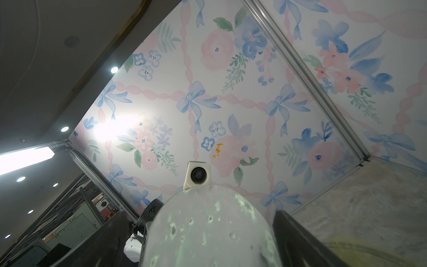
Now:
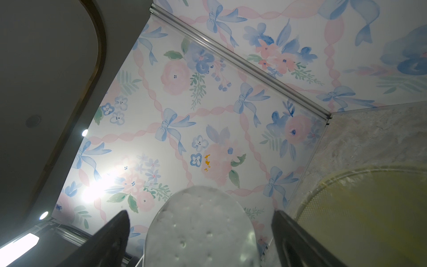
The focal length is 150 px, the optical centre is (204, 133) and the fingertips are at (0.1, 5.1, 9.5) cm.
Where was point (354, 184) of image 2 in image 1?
[371, 263]
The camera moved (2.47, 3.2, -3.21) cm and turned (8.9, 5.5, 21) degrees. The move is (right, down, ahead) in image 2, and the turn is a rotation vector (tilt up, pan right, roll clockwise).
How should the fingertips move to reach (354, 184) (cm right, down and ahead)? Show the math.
Same point in image 1: (371, 263)
Lens distortion: small, but non-square pixels can throw off triangulation
Depth ≈ 23.0 cm
Right of the camera ≈ 23.2 cm
Down from the camera ≈ 7.3 cm
Offset = (right, down, depth) − fingertips = (23.2, 7.3, 23.0) − (0.1, 5.1, 9.5) = (23.1, 2.2, 13.5) cm
If I closed now, would that point be between the fingertips? no
